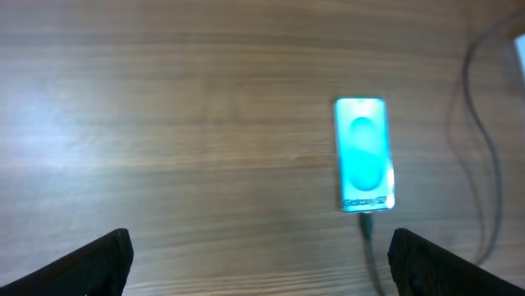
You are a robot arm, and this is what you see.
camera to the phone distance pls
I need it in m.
0.344
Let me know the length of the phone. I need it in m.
0.146
